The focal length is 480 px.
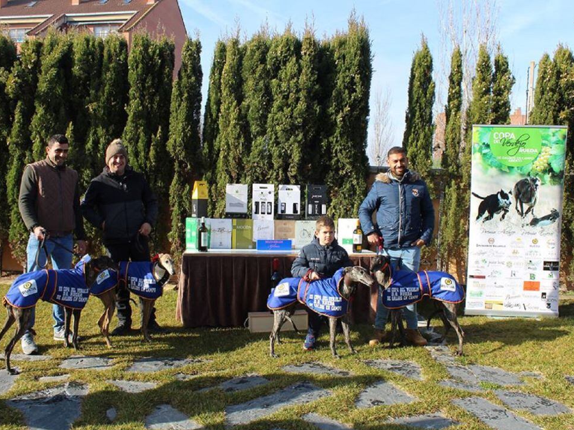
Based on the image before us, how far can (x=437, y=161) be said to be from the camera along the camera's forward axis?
7.58m

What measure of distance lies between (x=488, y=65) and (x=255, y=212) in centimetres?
388

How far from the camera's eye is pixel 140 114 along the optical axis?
22.7 feet

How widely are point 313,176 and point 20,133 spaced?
13.8 ft

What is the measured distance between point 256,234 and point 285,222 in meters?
0.40

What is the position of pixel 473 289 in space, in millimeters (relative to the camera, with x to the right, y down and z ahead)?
(2268, 908, 5789)

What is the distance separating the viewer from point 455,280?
14.5 ft

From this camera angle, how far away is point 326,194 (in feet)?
20.8

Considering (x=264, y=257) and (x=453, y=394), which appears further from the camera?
(x=264, y=257)

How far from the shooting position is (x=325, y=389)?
11.4 feet

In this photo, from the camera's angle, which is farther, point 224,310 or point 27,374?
point 224,310

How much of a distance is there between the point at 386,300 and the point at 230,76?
412 cm

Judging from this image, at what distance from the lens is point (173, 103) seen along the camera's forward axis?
6936 millimetres

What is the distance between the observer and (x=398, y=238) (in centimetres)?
459

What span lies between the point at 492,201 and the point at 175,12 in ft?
80.0

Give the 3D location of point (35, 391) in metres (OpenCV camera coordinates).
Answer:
(-1.75, 1.23, 3.35)

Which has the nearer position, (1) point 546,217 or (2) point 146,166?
(1) point 546,217

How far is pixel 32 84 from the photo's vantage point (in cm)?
688

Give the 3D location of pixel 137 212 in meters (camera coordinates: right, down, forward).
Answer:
(-1.47, -0.03, 4.74)

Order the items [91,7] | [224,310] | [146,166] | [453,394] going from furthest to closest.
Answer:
1. [91,7]
2. [146,166]
3. [224,310]
4. [453,394]

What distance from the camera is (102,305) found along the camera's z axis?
600 cm

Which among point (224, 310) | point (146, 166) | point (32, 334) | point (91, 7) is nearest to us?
point (32, 334)

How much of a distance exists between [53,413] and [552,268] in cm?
539
